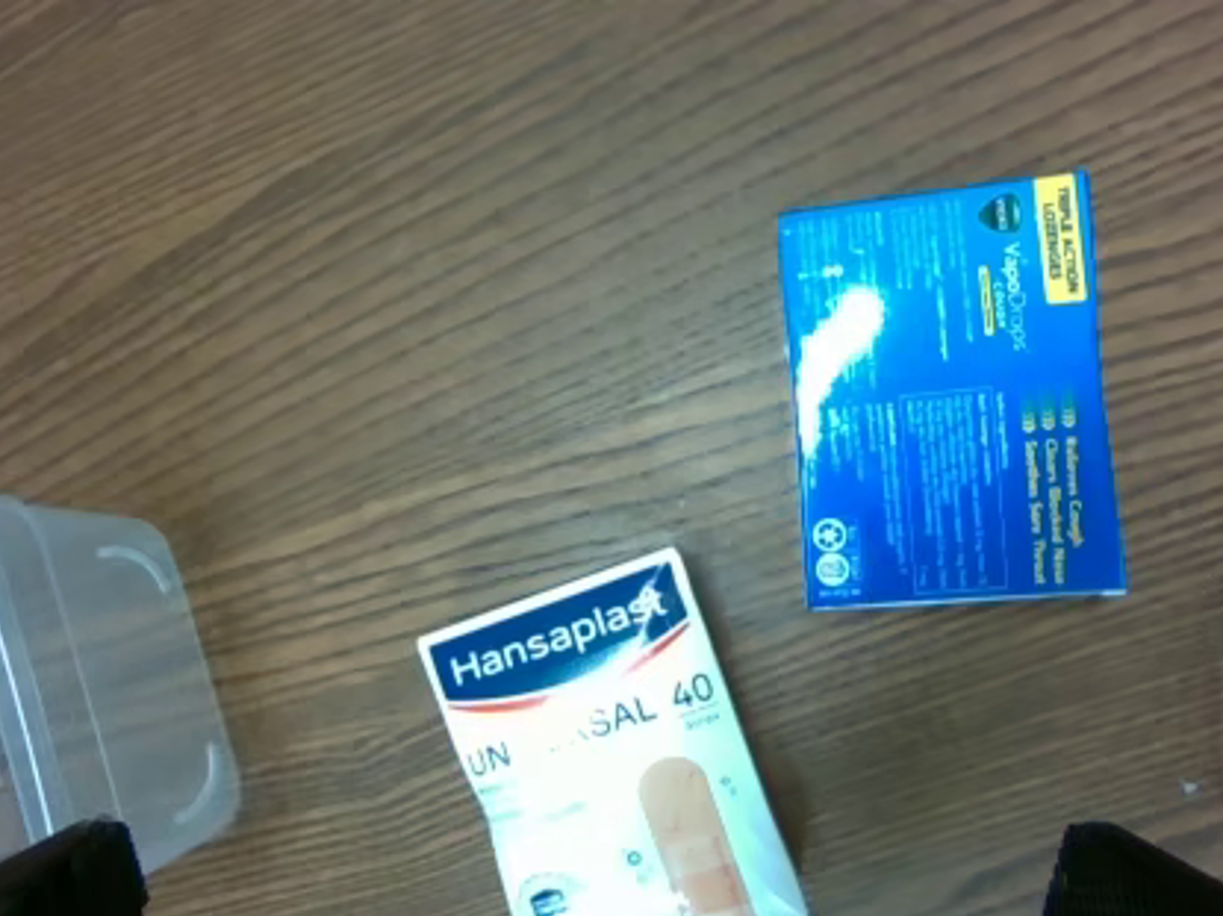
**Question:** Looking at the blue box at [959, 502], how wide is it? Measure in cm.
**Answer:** It's about 7.8 cm across.

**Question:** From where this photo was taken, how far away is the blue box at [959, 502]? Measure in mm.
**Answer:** 255 mm or so.

